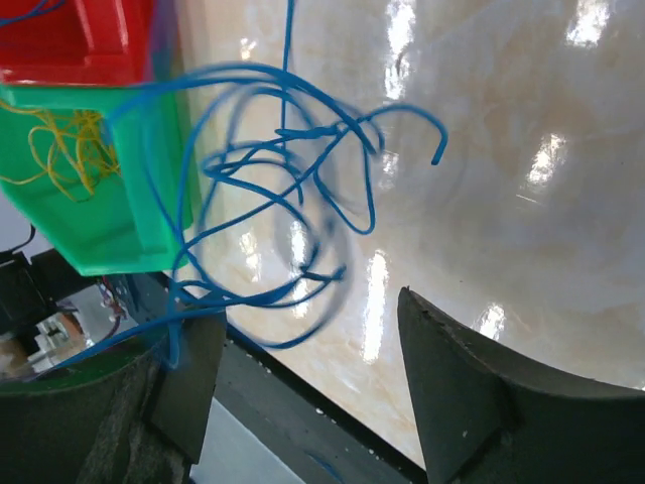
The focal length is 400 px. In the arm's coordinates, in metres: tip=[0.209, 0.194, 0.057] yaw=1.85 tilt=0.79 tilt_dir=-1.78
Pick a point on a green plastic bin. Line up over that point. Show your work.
Green plastic bin: pixel (115, 232)
Where the gripper would land: (383, 250)
Gap right in the picture ≈ -0.193 m
Gap up in the picture ≈ -0.042 m, ignoring height (the point only appears above the landing spot because of the viewpoint)
Picture right, in the arm's axes = (cos(yaw), sin(yaw)) = (cos(1.85), sin(1.85)) = (-0.276, 0.961)
Picture up, in the arm's axes = (-sin(yaw), cos(yaw)) = (-0.961, -0.276)
Move = gap right · picture right + gap up · picture up = -0.193 · (-0.276, 0.961) + (-0.042) · (-0.961, -0.276) = (0.094, -0.174) m
Goal = tip + move = (0.209, 0.194) + (0.094, -0.174) = (0.303, 0.020) m
Length of the move = √(0.094² + (-0.174)²) = 0.198 m
Lined up already (within 0.02 m)? 0.198 ≥ 0.02, so no
